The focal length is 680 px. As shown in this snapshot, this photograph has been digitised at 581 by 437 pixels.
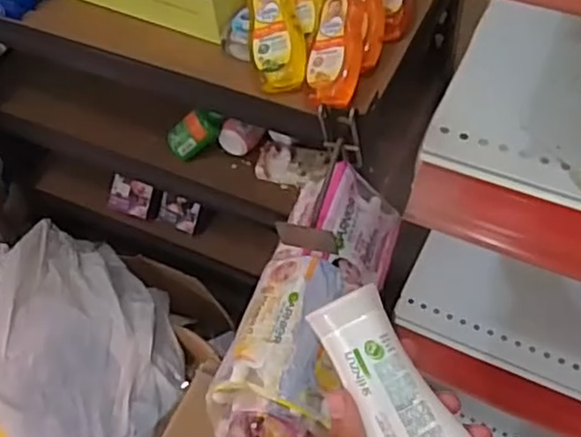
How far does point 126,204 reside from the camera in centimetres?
101.3

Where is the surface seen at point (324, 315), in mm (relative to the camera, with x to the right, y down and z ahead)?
(18, 51, 356)

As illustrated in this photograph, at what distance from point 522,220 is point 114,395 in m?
0.672

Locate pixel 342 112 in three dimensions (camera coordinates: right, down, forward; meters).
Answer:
(0.045, -0.092, 0.587)

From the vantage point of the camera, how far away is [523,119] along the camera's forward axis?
0.428 metres

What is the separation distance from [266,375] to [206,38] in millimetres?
339

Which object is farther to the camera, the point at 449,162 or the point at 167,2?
the point at 167,2

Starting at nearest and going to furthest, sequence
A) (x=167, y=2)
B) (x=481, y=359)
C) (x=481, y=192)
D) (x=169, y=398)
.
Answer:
1. (x=481, y=192)
2. (x=481, y=359)
3. (x=167, y=2)
4. (x=169, y=398)

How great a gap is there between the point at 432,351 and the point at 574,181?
267 mm

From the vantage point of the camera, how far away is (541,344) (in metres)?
0.594

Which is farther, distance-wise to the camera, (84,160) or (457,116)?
(84,160)

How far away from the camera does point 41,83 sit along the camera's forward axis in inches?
35.69

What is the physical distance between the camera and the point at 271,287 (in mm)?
574

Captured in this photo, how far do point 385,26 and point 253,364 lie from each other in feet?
1.115

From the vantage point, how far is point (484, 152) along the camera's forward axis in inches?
16.46

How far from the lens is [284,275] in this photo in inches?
22.68

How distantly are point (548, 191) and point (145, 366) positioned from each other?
2.152 ft

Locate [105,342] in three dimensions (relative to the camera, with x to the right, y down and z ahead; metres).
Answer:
(-0.256, 0.172, 0.935)

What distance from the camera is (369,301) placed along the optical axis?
35.7 cm

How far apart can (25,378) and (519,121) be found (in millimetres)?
759

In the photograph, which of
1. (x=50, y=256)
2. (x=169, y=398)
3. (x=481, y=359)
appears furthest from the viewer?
(x=50, y=256)

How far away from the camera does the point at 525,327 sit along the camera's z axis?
0.601 m
